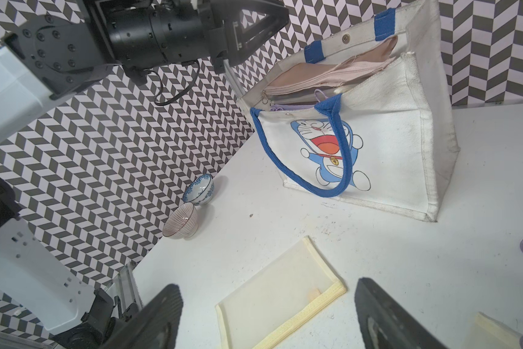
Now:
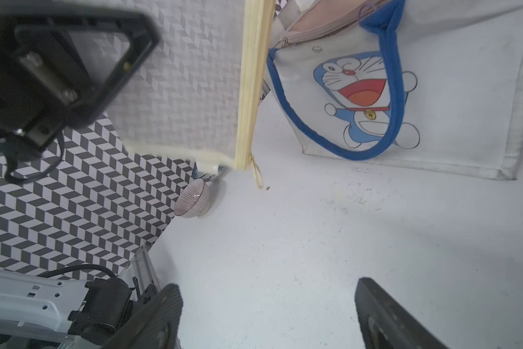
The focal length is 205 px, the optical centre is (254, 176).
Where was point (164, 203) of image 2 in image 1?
[153, 223]
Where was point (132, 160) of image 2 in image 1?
[127, 181]
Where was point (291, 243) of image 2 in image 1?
[267, 266]
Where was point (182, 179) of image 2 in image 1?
[173, 201]
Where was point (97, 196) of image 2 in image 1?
[89, 213]
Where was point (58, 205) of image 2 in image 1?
[50, 220]
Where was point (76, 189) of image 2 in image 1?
[71, 205]
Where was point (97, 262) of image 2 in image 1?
[80, 279]
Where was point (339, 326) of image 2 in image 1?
[301, 339]
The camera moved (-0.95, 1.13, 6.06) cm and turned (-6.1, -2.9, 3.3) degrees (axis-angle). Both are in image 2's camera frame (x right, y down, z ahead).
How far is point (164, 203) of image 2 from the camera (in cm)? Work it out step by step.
Match in image 1: (153, 223)
Lens distortion: small
Without the rotation = (153, 223) rotated by (6.1, 2.9, -3.3) degrees = (170, 205)
Parallax in x = 170 − 164 = 6 px, too small to triangulate
Depth by eye ≈ 66.1 cm
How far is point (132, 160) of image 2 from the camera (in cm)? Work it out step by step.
Match in image 1: (127, 181)
Lens distortion: small
Without the rotation = (127, 181) rotated by (6.1, 2.9, -3.3) degrees = (141, 166)
Parallax in x = 141 − 132 = 9 px, too small to triangulate
Depth by eye ≈ 58.1 cm
